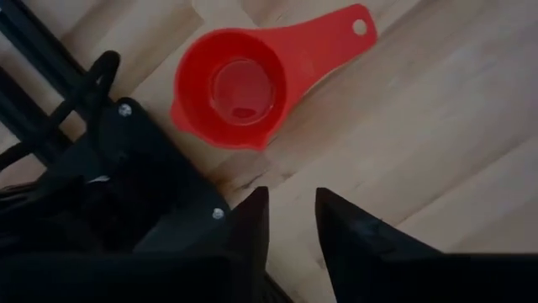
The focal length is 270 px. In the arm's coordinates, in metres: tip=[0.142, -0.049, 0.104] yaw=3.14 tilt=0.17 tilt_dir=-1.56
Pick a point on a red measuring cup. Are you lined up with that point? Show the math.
Red measuring cup: pixel (249, 70)
Going straight down, the gripper lands at: (283, 150)
Gap right in the image ≈ -0.027 m
Gap up in the image ≈ 0.065 m
Image right, in the arm's axes = (cos(yaw), sin(yaw)) = (cos(3.14), sin(3.14)) = (-1.000, 0.002)
Image up, in the arm's axes = (-sin(yaw), cos(yaw)) = (-0.002, -1.000)
Move = gap right · image right + gap up · image up = -0.027 · (-1.000, 0.002) + 0.065 · (-0.002, -1.000) = (0.027, -0.065) m
Target = tip + move = (0.142, -0.049) + (0.027, -0.065) = (0.169, -0.114) m
Distance to move = √(0.027² + (-0.065)²) = 0.070 m
Lined up (within 0.02 m)? 0.070 ≥ 0.02, so no
